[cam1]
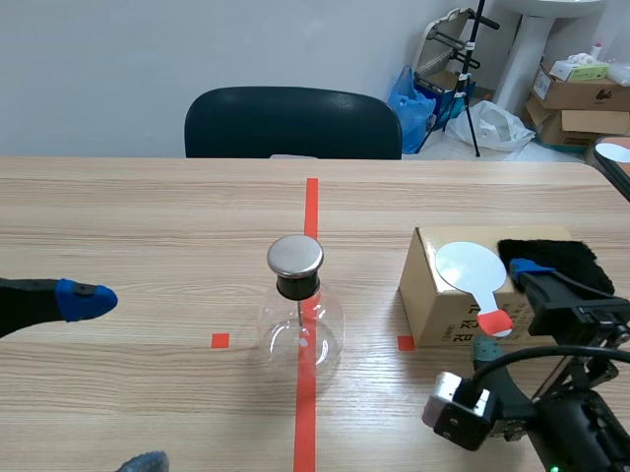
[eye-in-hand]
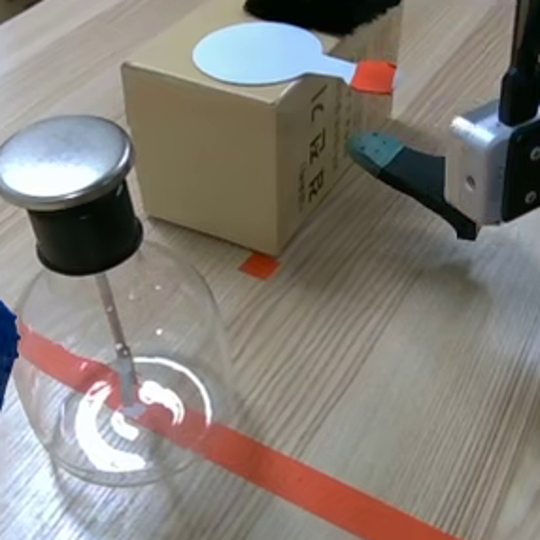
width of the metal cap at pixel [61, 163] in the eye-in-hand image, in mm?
About 40 millimeters.
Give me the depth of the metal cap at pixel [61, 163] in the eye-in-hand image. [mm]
246 millimeters.
